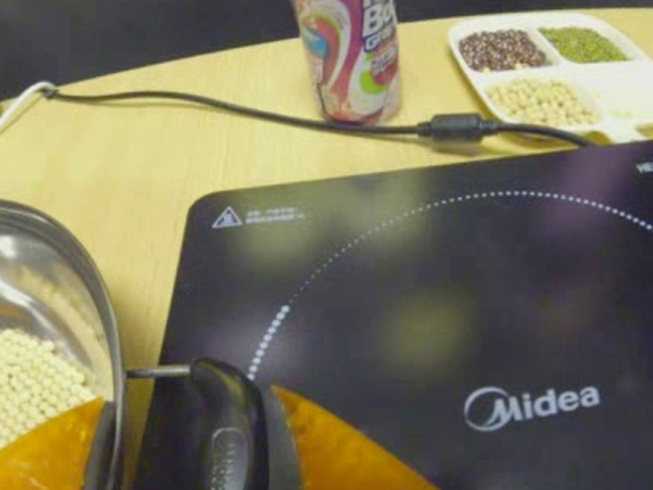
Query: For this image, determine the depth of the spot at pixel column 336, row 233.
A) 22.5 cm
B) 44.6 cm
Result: A
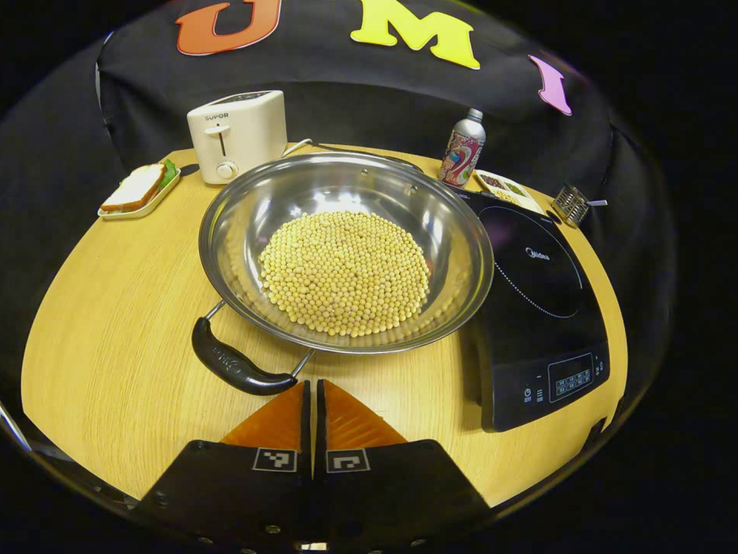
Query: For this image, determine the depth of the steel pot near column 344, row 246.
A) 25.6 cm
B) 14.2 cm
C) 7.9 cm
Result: A
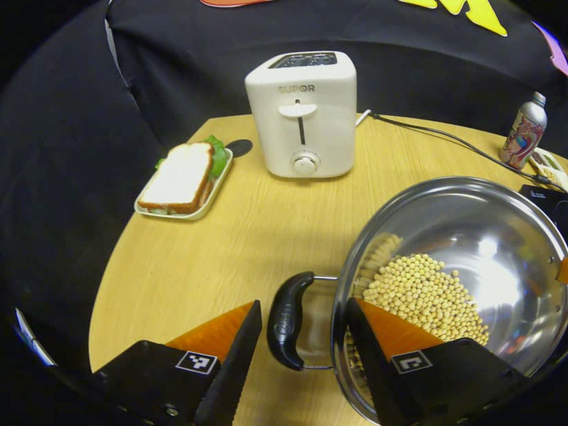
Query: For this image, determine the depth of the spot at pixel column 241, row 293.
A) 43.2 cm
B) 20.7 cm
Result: B
